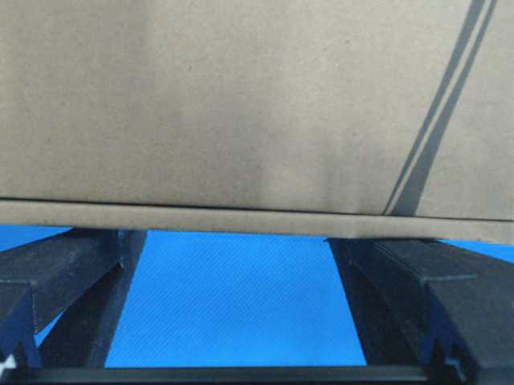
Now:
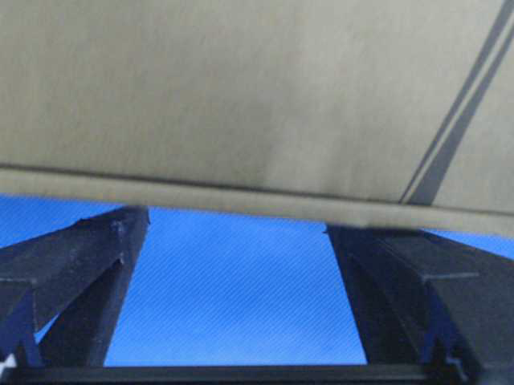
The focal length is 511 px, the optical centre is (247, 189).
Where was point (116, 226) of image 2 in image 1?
moved
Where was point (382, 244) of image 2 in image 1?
on the gripper
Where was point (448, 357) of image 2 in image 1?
on the gripper
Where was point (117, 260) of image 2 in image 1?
on the gripper
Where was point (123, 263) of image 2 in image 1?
on the gripper
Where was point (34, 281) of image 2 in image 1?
on the gripper
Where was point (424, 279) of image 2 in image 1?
on the gripper
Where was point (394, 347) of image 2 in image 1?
on the gripper
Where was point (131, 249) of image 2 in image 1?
on the gripper
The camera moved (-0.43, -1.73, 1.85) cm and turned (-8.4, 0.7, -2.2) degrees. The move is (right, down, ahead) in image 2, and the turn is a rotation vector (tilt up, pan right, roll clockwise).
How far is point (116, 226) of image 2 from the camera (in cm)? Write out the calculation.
Match in image 1: it moved, so can't triangulate
Depth ≈ 13.7 cm
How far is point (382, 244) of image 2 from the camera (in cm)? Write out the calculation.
Match in image 1: it moves with the camera, so can't triangulate
Depth ≈ 11.6 cm
